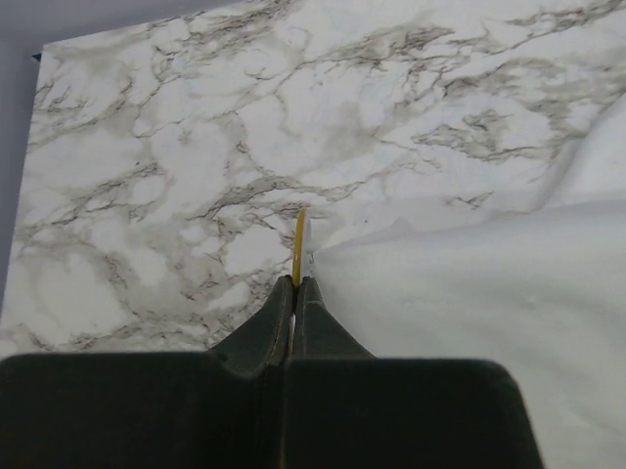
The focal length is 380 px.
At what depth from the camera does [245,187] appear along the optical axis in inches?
13.15

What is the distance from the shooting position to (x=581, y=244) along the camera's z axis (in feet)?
0.76

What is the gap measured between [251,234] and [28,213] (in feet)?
0.82

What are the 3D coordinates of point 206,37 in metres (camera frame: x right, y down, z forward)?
(-0.108, -0.201, 0.378)

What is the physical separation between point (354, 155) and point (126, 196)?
219mm

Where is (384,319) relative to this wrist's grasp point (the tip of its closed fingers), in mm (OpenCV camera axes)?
(54, 37, 117)

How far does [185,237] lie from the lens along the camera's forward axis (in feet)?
1.11

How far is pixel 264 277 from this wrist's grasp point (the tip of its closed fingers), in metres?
0.17

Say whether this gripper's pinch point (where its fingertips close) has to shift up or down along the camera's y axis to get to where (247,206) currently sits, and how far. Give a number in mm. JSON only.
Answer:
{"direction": "up", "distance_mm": 47}

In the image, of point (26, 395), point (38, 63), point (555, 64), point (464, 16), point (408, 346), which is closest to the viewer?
point (26, 395)

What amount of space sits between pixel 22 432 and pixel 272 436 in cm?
3.5

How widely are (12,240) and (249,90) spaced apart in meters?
0.29

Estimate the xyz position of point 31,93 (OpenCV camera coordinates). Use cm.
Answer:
(-33.6, -17.3, 44.8)

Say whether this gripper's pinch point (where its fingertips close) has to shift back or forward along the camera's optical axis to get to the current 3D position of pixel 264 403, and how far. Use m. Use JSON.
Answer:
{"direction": "back", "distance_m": 0.100}

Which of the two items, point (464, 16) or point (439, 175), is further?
point (464, 16)

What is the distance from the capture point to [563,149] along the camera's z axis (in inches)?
10.92

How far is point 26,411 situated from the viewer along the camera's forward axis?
0.03 m

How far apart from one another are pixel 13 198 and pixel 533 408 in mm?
519

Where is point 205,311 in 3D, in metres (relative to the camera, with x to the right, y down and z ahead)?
(-0.092, 0.060, 0.320)

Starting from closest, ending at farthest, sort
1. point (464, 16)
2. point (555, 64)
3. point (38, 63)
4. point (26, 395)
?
1. point (26, 395)
2. point (555, 64)
3. point (464, 16)
4. point (38, 63)

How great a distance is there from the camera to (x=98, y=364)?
33 millimetres

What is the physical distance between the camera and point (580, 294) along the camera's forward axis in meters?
0.23

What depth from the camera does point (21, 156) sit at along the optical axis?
423mm

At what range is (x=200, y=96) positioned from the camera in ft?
1.20

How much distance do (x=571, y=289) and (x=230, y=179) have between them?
26.9 cm

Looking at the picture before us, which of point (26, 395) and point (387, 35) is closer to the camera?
point (26, 395)

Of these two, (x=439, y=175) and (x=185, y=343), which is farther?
(x=185, y=343)
